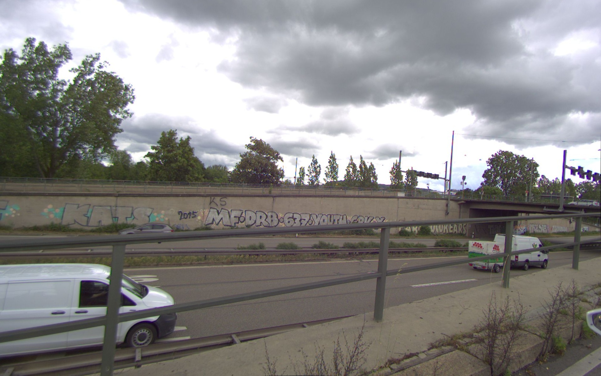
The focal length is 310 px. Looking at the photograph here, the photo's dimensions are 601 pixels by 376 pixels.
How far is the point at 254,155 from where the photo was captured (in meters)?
44.3

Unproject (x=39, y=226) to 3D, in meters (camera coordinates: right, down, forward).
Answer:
(-22.01, 2.89, 25.79)

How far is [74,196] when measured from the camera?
27182mm

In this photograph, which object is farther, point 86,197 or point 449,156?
point 449,156

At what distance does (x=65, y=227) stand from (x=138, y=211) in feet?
18.8

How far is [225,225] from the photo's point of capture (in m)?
34.1

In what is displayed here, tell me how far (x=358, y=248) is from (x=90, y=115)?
3495 centimetres

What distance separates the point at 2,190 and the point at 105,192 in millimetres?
6988

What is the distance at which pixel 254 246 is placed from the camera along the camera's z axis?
2039 cm

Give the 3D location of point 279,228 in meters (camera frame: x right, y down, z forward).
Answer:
(-2.81, 4.52, 37.64)

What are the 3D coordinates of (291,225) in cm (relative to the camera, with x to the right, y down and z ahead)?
(-145, 422, 3855)

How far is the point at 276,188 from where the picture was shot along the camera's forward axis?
44597 millimetres

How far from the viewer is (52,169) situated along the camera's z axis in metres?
39.7

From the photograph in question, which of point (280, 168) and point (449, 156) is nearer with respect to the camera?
point (280, 168)

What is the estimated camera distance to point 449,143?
5548 cm

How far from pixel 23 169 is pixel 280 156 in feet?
115

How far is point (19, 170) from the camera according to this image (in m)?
38.3

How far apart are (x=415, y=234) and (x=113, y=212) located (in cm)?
3994

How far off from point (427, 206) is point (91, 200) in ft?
156

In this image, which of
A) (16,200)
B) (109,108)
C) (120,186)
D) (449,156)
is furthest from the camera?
(449,156)

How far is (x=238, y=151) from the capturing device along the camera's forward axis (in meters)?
47.4

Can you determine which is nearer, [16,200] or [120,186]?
[16,200]

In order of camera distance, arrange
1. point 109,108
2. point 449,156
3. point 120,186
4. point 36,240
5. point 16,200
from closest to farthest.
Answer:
point 36,240 < point 16,200 < point 120,186 < point 109,108 < point 449,156
